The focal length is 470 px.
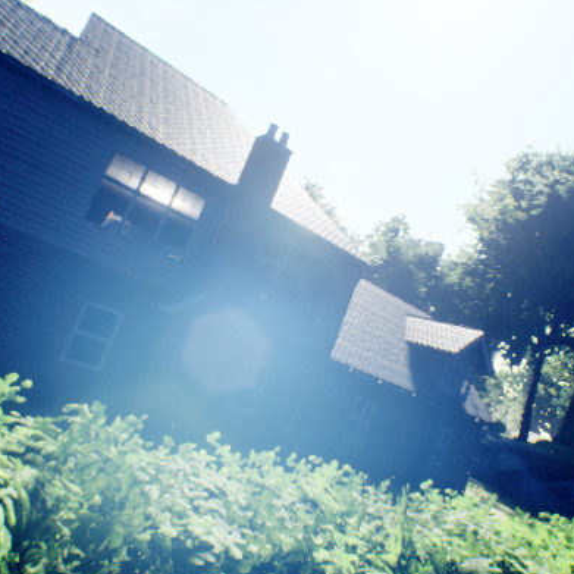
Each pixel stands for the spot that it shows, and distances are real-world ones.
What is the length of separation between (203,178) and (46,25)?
586 centimetres

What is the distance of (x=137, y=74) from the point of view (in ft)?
46.8

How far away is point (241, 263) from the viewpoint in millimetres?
13278

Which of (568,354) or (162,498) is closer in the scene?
(162,498)

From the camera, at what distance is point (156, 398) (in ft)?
40.5

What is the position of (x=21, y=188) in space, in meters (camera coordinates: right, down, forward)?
(-6.11, -2.27, 10.56)

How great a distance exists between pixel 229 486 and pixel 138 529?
48.6 inches

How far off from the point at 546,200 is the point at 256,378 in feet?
120

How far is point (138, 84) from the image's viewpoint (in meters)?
13.7

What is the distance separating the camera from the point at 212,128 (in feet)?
50.5

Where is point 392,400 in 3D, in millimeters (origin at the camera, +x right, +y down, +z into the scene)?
(4018, 4287, 18265)

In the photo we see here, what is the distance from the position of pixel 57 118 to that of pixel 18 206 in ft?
7.45

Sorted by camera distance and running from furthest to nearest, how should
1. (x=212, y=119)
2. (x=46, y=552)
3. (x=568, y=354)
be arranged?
1. (x=568, y=354)
2. (x=212, y=119)
3. (x=46, y=552)

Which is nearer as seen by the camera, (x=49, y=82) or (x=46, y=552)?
(x=46, y=552)

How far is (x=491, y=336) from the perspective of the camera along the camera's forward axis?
155 ft

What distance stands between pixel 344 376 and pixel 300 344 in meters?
2.38

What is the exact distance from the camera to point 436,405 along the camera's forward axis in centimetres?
1912

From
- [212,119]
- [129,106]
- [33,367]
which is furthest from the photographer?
[212,119]

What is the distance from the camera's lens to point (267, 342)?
48.6 ft

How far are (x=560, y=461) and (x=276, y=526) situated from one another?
3348 cm

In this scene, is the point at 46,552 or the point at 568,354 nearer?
the point at 46,552

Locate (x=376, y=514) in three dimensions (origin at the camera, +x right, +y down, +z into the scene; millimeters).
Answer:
(963, 2454, 5224)

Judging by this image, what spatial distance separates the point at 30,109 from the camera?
34.3 ft
